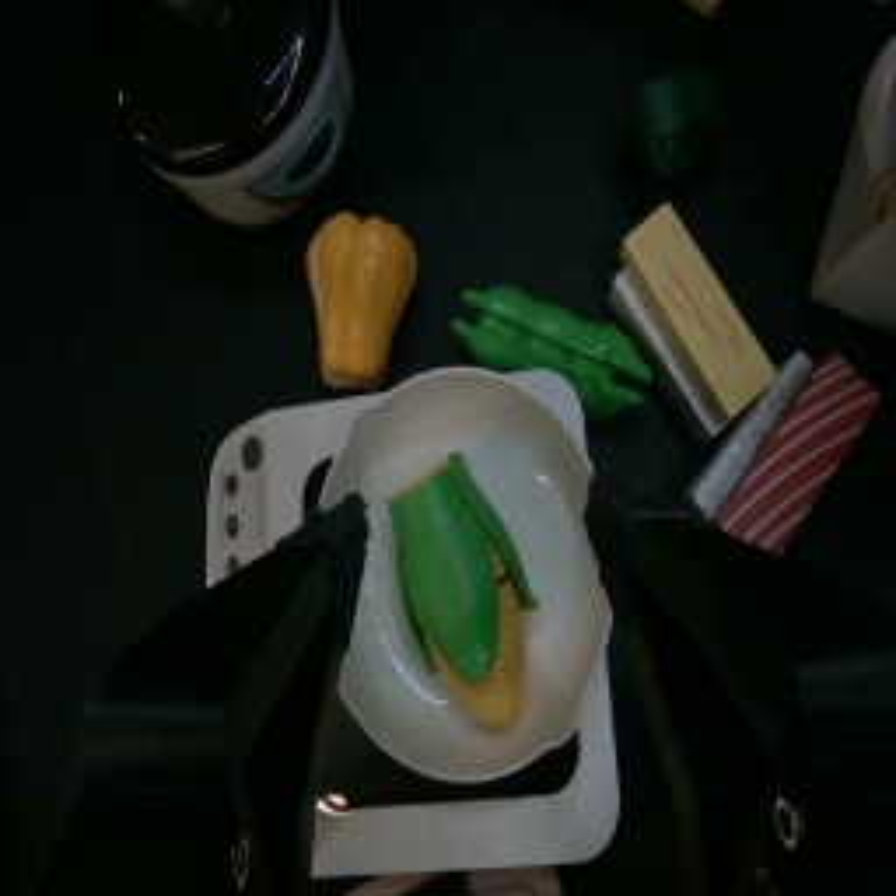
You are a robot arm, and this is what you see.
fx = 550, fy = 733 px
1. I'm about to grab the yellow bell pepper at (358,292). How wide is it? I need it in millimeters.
The yellow bell pepper at (358,292): about 44 mm.
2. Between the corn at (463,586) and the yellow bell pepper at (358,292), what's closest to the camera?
The nearer one is the corn.
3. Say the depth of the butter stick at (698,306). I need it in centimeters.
It's roughly 24.1 cm from the lens.
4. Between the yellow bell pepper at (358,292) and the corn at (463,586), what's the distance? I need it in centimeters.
~11.5 cm
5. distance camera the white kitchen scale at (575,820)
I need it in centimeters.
23.6 cm.
